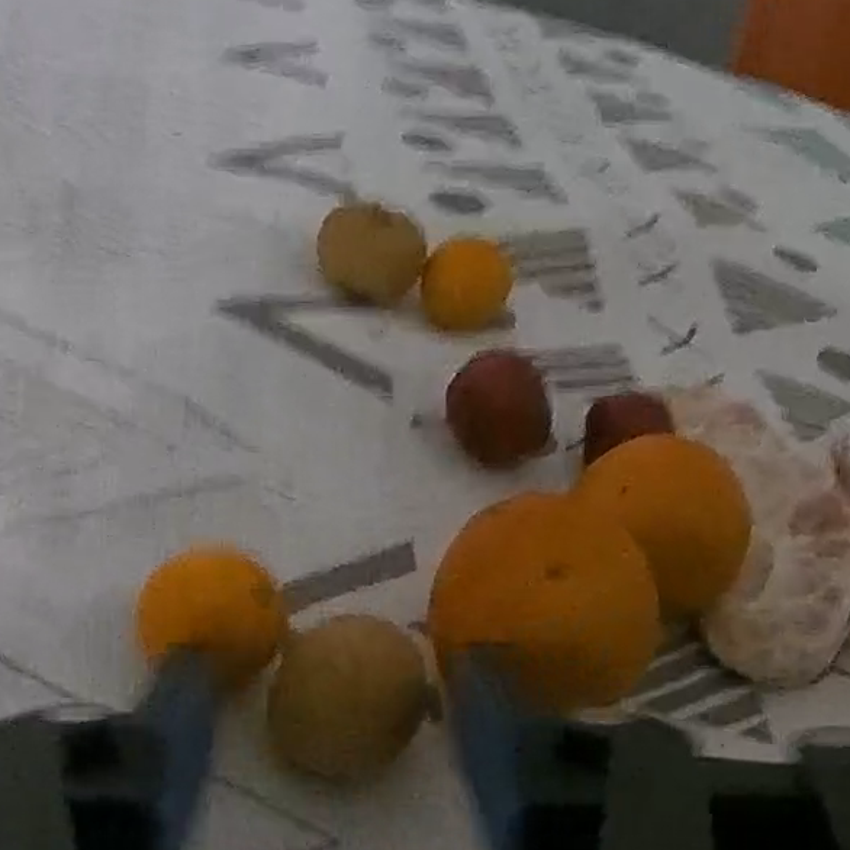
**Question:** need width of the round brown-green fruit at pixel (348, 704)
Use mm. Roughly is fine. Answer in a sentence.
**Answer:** The width across the round brown-green fruit at pixel (348, 704) works out to 25 millimeters.

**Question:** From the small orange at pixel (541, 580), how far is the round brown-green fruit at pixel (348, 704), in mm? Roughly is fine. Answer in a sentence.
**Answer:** The 3D distance between the small orange at pixel (541, 580) and the round brown-green fruit at pixel (348, 704) comes to 39 millimeters.

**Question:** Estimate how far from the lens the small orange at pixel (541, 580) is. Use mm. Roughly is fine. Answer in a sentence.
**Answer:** The estimated depth of the small orange at pixel (541, 580) from the camera is 178 millimeters.

